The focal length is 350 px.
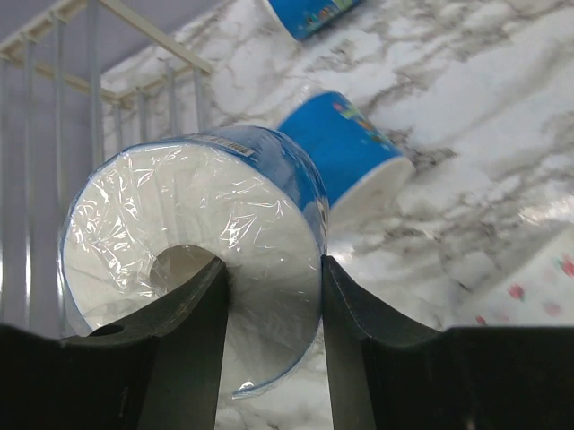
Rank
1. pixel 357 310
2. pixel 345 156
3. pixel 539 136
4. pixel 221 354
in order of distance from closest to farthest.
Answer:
pixel 357 310, pixel 221 354, pixel 345 156, pixel 539 136

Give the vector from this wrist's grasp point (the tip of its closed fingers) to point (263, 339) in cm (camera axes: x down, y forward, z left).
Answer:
(2.8, -1.4, 0.4)

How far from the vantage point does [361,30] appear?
0.43 meters

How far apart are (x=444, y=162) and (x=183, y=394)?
362 millimetres

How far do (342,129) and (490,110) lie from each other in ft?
0.54

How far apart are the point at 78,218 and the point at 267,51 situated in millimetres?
424

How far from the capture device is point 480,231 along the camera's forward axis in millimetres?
349

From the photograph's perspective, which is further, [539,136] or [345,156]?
[539,136]

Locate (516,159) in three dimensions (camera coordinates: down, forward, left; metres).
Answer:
(-0.059, 0.340, -0.222)

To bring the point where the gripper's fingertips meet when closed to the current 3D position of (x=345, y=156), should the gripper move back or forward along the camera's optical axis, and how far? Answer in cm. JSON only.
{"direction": "forward", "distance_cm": 15.9}

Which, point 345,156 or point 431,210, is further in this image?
point 431,210

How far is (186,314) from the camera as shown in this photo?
0.278ft

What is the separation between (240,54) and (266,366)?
480 mm

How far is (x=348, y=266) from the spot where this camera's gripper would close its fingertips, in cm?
27.1

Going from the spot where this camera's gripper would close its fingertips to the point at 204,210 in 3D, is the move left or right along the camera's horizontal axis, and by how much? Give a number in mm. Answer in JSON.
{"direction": "left", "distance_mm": 25}

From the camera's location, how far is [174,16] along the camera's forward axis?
21.89 inches

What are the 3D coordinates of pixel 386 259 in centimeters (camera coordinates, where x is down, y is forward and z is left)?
(4.4, 38.8, -10.7)

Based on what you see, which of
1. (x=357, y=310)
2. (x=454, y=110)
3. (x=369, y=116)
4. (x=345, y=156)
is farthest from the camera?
(x=369, y=116)

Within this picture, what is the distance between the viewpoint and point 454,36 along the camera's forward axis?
0.38m

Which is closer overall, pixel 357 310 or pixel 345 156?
pixel 357 310

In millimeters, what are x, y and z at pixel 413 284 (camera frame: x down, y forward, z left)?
(69, 373, -133)

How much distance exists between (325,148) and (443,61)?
0.609 feet

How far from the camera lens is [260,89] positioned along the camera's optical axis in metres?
0.49

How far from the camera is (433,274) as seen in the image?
14.36 inches

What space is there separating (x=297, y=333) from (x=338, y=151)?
20.9cm

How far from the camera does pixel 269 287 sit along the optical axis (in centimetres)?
13.2

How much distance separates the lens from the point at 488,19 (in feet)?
1.19
